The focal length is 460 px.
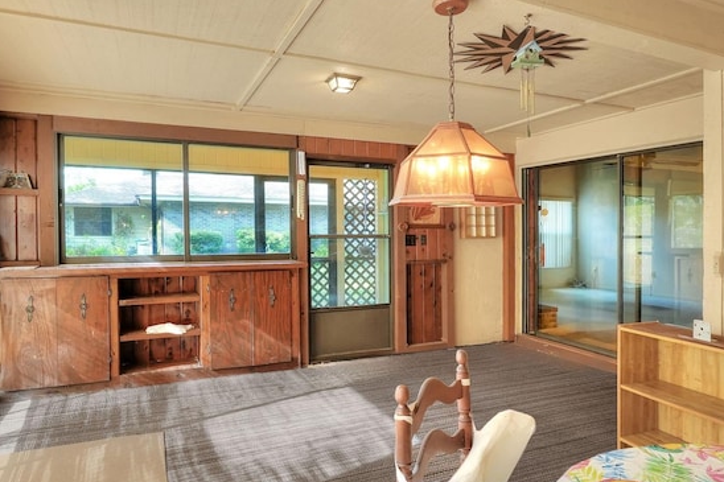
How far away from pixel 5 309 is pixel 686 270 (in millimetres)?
5582

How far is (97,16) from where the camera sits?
2.46m

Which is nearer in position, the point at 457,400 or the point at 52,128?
the point at 457,400

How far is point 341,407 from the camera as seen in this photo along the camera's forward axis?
11.4ft

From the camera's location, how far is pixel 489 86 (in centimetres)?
365

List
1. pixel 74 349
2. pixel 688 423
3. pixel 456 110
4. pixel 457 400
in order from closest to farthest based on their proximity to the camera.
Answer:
1. pixel 457 400
2. pixel 688 423
3. pixel 74 349
4. pixel 456 110

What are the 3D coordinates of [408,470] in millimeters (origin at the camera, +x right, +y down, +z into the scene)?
(116, 567, 1129)

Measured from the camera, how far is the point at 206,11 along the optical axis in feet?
7.89

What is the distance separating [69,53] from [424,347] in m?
4.22

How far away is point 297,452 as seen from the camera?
2759 mm

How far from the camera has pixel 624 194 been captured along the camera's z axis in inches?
175

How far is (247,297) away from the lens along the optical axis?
4222 mm

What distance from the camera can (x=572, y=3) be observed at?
2.01m

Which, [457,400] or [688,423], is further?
[688,423]

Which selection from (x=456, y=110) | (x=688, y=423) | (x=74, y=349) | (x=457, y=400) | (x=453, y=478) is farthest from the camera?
(x=456, y=110)

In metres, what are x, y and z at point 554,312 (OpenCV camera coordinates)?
(2.28, 0.85, 5.47)

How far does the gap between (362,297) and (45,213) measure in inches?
121

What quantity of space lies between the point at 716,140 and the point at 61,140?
4.80m

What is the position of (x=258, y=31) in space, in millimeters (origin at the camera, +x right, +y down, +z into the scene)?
(-599, -1211, 2652)

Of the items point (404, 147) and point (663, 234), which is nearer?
point (663, 234)

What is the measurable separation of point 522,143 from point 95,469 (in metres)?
5.16

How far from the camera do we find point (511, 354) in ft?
16.5

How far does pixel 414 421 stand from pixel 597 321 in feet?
14.9
